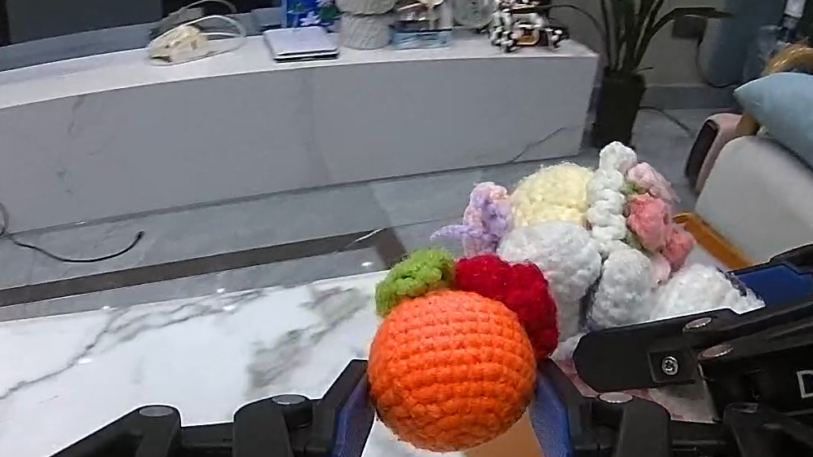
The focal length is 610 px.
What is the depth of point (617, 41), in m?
1.62
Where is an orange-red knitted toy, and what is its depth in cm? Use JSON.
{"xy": [465, 332], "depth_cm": 12.9}
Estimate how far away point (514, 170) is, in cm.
157.1
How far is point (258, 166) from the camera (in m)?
1.29
